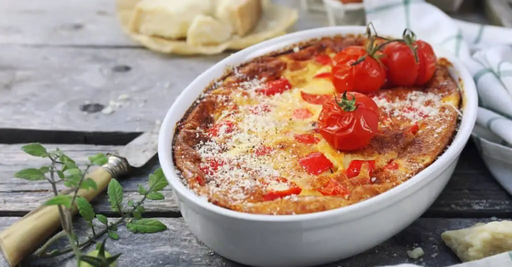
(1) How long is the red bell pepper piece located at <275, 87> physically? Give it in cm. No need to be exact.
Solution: 3 cm.
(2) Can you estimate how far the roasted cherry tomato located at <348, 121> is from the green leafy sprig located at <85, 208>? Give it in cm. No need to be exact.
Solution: 19 cm.
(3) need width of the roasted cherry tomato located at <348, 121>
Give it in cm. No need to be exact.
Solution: 5 cm.
